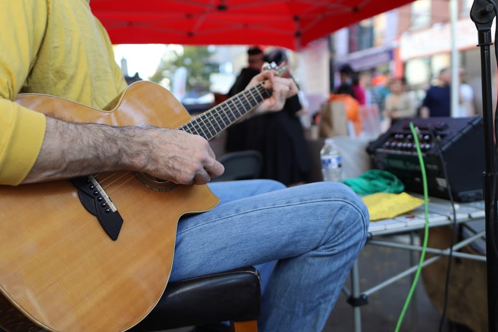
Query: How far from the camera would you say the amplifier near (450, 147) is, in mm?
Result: 2268 millimeters
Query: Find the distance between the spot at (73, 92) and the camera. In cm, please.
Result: 176.8 centimeters
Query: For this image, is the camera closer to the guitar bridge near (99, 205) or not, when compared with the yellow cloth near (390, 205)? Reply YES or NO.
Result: YES
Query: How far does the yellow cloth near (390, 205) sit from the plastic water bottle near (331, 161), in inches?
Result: 17.5 inches
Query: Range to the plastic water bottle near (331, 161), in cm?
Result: 262.3 centimeters
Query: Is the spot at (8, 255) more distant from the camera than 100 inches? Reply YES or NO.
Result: NO
